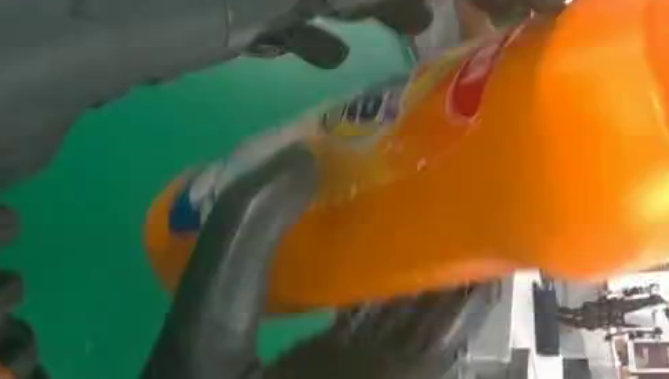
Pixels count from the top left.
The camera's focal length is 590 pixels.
What depth does the camera see pixel (129, 244) at (mm)?
399 millimetres
What's the camera depth reading for pixel (266, 68) (mm)?
564 millimetres
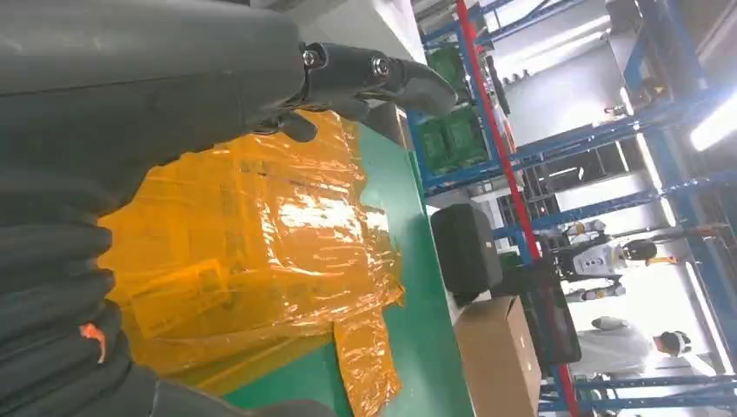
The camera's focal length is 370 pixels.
What depth does the camera see pixel (479, 390) at (mm)?
756 millimetres
What's the camera depth reading for pixel (510, 387) (mm)?
732 millimetres
